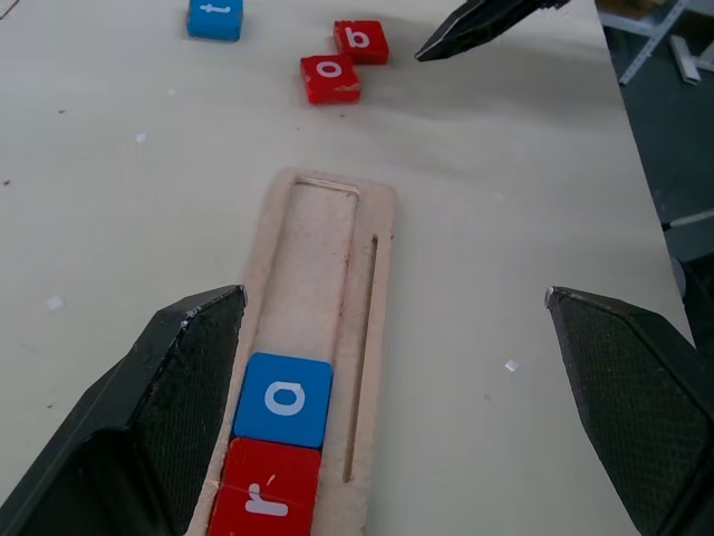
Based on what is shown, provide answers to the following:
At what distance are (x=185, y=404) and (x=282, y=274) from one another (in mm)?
123

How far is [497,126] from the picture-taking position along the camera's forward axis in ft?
0.850

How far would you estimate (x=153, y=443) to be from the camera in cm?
6.2

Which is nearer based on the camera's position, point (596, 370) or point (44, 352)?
point (596, 370)

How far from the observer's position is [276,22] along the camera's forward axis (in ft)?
0.932

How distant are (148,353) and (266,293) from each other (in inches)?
4.66

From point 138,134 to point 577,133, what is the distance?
252mm

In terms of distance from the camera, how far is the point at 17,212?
0.622ft

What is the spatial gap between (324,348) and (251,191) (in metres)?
0.088

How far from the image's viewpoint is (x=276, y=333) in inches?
6.99

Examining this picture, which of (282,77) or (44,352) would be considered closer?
(44,352)

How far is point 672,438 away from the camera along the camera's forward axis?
6.3 centimetres

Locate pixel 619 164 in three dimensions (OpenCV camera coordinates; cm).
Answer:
(15.8, -6.3, 26.1)

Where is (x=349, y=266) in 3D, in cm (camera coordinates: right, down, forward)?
(-0.3, -0.2, 19.7)

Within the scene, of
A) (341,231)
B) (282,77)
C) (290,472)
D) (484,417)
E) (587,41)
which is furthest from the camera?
(587,41)

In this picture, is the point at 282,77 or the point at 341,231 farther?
the point at 282,77

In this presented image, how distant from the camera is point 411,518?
15.1 cm

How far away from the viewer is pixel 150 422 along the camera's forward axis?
0.061 m

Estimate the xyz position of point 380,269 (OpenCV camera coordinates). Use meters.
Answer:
(0.011, 0.000, 0.198)

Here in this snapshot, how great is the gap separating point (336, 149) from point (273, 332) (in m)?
0.109

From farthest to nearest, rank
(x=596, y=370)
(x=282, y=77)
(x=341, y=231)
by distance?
(x=282, y=77) > (x=341, y=231) > (x=596, y=370)

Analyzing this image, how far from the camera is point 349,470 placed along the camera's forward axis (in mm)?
155
